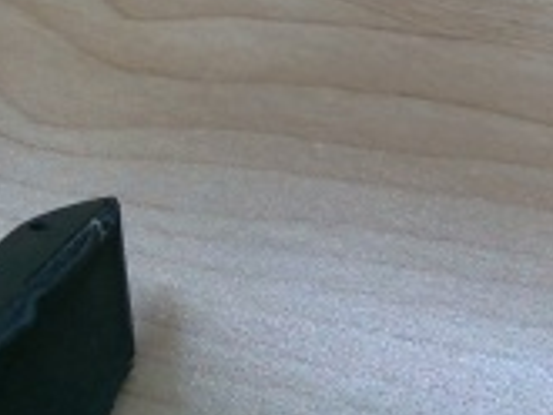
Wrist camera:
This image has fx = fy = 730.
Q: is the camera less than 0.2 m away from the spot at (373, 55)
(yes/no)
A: yes
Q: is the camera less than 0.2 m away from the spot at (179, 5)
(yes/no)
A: yes
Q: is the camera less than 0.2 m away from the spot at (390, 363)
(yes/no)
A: yes
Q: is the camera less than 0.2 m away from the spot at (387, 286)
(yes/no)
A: yes
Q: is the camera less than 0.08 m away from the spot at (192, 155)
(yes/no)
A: no
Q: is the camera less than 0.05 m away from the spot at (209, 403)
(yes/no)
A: no
